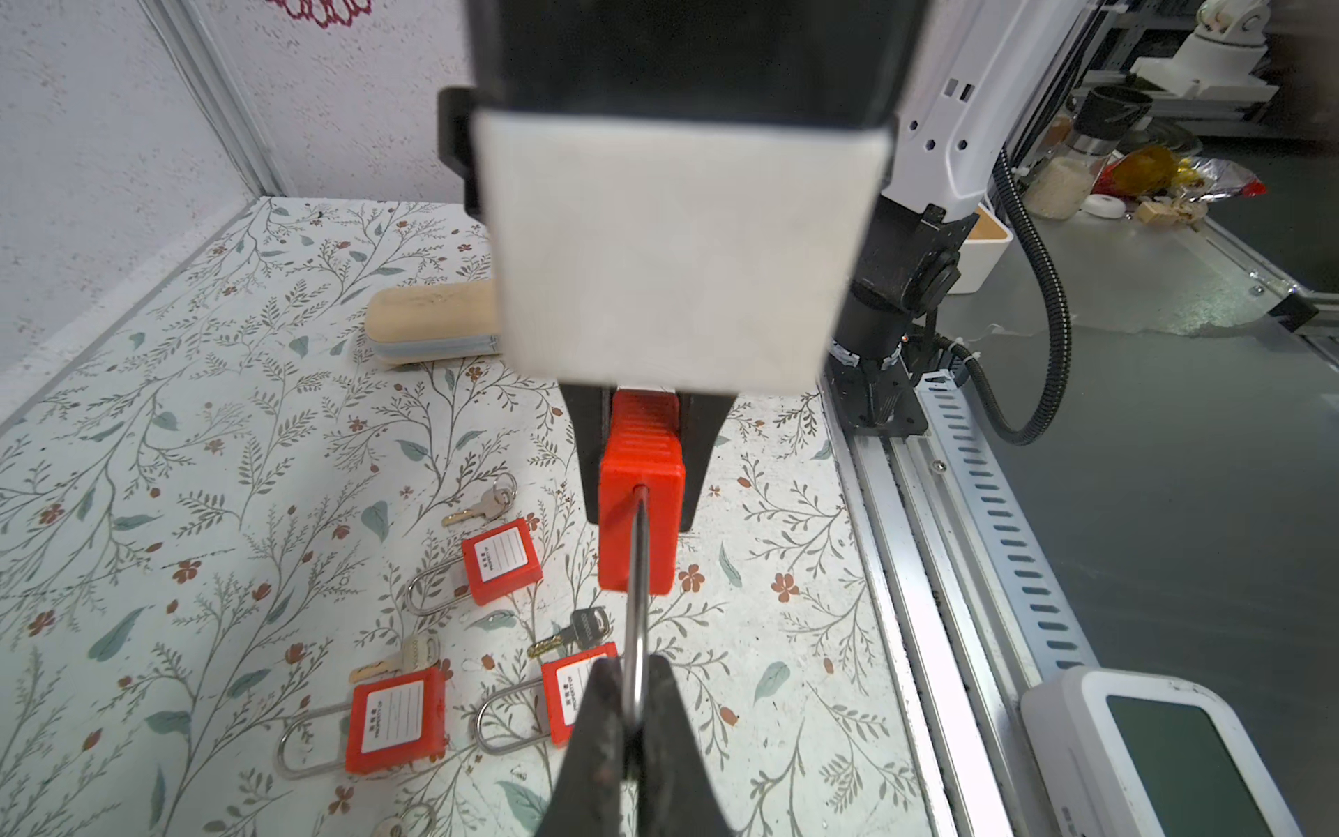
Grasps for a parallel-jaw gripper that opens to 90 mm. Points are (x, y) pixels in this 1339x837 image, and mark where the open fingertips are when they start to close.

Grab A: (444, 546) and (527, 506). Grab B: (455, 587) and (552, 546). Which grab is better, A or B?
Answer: B

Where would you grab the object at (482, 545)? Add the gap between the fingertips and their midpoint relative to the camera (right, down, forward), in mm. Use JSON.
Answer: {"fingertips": [[455, 585], [550, 544]], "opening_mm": 66, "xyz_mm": [-86, 97, 323]}

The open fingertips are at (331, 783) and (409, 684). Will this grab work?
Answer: No

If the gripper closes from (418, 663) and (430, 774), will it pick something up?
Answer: Yes

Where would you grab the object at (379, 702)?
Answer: [[340, 739], [464, 706]]

